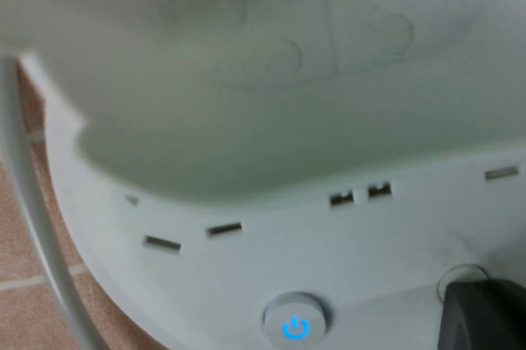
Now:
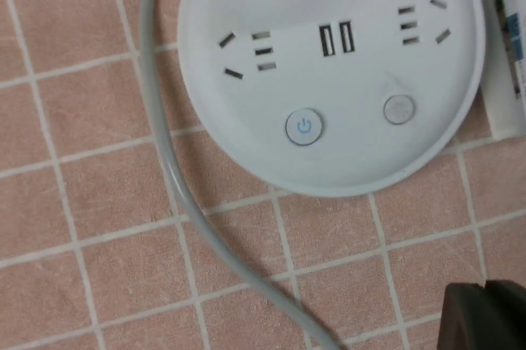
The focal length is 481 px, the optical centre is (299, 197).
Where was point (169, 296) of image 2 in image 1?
out of view
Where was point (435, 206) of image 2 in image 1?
hidden
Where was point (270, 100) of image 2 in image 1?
[233, 284]
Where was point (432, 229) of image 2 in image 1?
out of view
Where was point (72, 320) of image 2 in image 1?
out of view
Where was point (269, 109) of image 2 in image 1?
[231, 297]
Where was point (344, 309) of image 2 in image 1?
out of view
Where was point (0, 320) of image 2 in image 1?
out of view
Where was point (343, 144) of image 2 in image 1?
[361, 340]
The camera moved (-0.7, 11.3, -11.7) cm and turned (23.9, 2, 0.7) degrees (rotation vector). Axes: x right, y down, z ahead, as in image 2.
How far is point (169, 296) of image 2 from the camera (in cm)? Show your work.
In image 1: out of view, so can't triangulate
Depth ≈ 24.3 cm
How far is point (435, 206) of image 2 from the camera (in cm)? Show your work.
In image 1: hidden, so can't triangulate
Depth ≈ 25.6 cm
